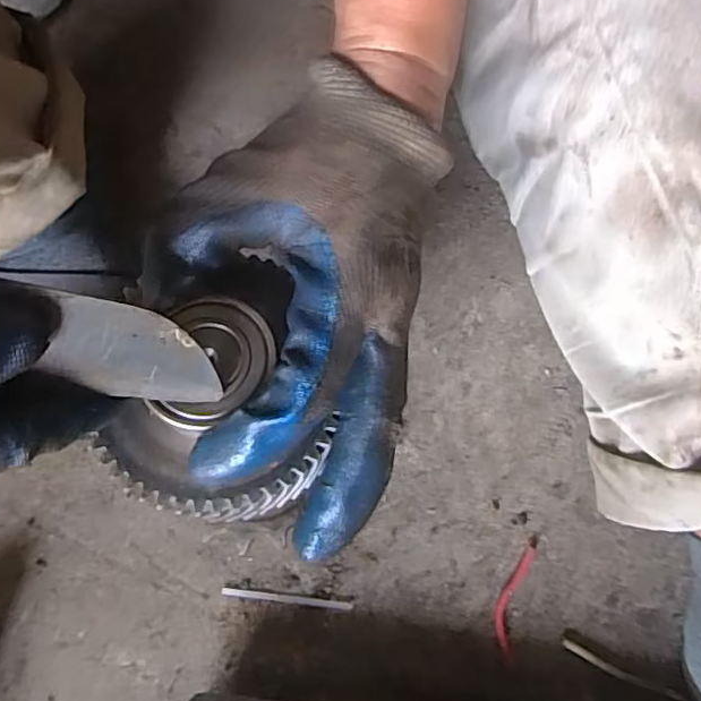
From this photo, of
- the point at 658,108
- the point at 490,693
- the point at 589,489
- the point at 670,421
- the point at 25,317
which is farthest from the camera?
the point at 589,489

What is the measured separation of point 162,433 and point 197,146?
0.893ft

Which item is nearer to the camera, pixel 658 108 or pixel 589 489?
pixel 658 108

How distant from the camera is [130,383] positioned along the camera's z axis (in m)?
0.21

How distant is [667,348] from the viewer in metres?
0.28

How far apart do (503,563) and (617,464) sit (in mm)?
87

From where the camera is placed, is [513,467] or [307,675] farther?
[513,467]

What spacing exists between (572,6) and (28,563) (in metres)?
0.38

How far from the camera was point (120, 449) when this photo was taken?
0.767 feet

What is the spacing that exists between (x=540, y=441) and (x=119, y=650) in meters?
0.26

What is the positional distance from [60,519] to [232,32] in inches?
14.38

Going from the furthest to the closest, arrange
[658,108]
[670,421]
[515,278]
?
[515,278]
[670,421]
[658,108]

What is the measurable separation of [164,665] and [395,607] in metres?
0.12

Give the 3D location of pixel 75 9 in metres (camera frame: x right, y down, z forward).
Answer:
(-0.212, -0.263, 0.478)

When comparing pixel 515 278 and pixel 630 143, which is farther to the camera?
pixel 515 278

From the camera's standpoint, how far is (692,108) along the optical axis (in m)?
0.24

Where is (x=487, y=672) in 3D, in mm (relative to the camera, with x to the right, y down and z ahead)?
(69, 163, 337)

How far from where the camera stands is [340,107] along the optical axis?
0.728ft

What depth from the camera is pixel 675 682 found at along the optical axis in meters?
0.34

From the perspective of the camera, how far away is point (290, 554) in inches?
14.02

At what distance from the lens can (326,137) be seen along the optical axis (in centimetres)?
22.2

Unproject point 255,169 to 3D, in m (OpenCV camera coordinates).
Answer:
(-0.033, -0.063, 0.221)

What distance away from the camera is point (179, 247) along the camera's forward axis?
0.22 metres
